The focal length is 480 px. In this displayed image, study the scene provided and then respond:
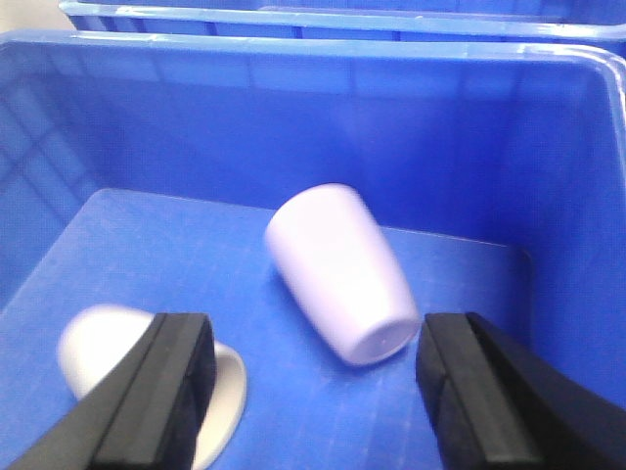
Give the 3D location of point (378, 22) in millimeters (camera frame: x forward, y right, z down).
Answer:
(318, 43, -128)

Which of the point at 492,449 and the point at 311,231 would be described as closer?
the point at 492,449

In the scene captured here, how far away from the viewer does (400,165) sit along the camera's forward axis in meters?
0.341

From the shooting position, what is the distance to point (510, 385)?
91 mm

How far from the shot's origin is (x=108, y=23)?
0.382 metres

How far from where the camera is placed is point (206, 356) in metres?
0.113

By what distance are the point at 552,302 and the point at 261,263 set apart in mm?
210

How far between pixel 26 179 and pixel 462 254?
35.4 centimetres

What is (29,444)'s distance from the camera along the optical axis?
12.76 inches

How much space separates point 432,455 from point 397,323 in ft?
0.256

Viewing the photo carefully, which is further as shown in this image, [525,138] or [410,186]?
[410,186]

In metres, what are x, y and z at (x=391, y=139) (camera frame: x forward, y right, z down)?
(0.325, 0.053, -0.053)

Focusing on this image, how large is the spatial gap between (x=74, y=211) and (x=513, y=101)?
1.256ft

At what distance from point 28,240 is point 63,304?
6.5cm

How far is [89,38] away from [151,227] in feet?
0.534

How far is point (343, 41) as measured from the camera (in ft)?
0.976

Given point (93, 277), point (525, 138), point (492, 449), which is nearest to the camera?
point (492, 449)

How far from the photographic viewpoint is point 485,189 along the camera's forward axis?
33.6 centimetres

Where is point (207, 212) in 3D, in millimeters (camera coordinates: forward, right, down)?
(432, -94, -4)

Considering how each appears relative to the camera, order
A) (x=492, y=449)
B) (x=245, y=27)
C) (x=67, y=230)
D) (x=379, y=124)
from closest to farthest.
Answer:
(x=492, y=449) → (x=379, y=124) → (x=245, y=27) → (x=67, y=230)

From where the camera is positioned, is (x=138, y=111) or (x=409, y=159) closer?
(x=409, y=159)

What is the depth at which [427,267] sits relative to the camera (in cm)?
36.7

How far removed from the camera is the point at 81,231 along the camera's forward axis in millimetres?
441
